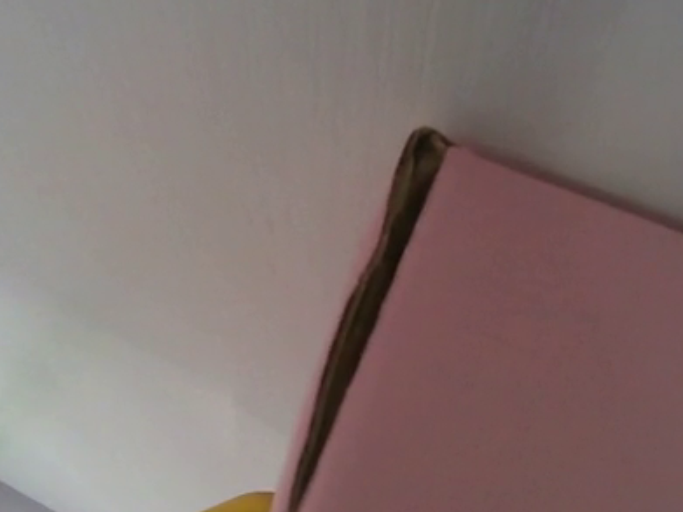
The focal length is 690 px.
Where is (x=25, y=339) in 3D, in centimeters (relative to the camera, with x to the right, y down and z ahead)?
(-8.7, 2.3, 18.1)

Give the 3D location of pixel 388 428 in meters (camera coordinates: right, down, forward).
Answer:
(0.004, 0.014, 0.053)

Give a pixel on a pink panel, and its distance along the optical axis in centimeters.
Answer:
(587, 451), 5.4 centimeters

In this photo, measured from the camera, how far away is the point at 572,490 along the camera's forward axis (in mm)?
53

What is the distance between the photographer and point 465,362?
5.5 cm

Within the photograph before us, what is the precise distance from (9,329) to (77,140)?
114mm

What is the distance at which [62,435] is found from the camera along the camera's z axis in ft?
0.912

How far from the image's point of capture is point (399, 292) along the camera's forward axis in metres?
0.057

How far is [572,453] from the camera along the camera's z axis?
54 millimetres

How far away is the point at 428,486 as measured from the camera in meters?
0.053

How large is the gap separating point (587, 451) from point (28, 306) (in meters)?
0.136

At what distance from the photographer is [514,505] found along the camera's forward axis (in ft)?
0.171

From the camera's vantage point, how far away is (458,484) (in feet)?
0.173

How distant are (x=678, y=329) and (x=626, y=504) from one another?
15 mm

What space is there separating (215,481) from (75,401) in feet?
0.170
